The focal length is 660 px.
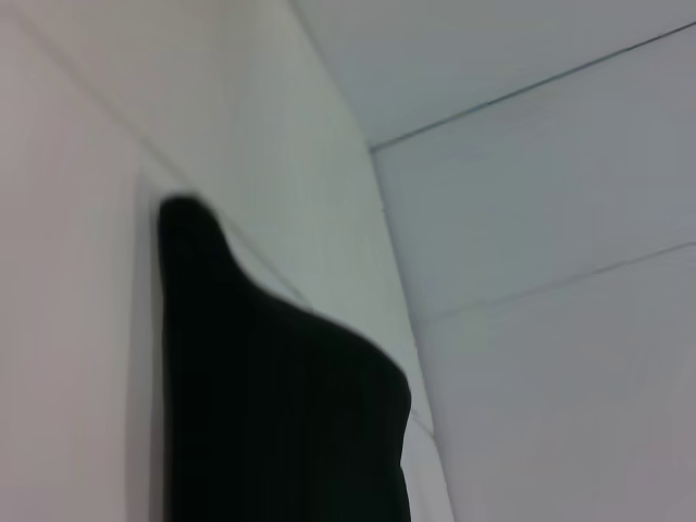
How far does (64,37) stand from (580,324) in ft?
2.59

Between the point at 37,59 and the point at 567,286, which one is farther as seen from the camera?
the point at 567,286

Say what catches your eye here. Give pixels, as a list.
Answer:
- shirt (273,412)

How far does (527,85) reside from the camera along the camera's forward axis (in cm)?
115.0

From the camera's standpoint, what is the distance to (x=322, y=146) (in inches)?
33.69

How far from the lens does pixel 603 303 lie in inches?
37.06

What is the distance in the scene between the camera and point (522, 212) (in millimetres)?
1055

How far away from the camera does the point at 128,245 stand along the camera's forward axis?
1.089 feet

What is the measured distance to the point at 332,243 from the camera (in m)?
0.73

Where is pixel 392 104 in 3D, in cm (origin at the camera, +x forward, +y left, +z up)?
(114.9, -8.9, 27.8)

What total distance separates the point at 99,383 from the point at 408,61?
91.4 cm

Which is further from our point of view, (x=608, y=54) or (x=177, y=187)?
(x=608, y=54)

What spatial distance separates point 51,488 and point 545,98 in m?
1.07

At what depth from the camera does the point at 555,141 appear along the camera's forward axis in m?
1.09

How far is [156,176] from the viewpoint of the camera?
0.39 m

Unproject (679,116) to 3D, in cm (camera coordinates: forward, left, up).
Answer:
(102.3, -51.7, 22.7)

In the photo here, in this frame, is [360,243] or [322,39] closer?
[360,243]

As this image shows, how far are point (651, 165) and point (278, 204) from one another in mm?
673
